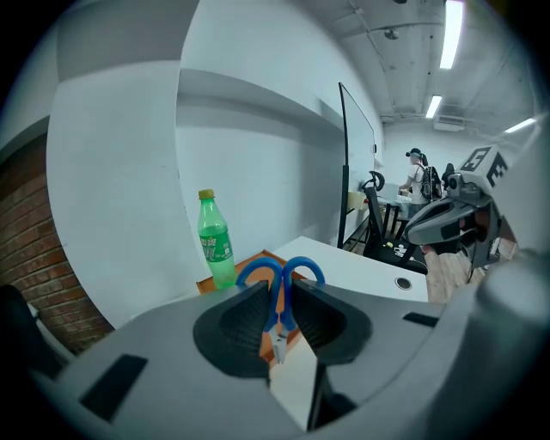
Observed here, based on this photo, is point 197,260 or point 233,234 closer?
point 197,260

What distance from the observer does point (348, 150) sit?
693 mm

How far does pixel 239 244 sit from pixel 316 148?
93.9 cm

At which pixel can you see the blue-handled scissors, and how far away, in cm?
[281, 277], 9.9 cm

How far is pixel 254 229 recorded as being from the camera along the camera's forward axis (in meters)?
0.713

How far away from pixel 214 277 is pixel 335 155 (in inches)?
57.13

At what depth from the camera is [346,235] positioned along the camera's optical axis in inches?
75.13

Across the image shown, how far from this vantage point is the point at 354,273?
0.393 meters

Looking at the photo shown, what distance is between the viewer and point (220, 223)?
9.65 inches

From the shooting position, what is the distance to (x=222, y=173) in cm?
53.2

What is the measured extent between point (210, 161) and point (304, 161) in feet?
2.145

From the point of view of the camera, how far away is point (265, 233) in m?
0.770

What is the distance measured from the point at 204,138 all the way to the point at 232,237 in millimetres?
470

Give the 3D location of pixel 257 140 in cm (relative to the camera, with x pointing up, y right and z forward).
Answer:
(40.4, -9.8, 61.1)

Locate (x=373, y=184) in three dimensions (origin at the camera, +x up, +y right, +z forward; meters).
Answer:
(0.377, 1.085, 1.226)

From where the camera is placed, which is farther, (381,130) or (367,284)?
(381,130)

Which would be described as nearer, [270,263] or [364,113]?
[270,263]

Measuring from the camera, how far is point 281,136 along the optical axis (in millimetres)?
708
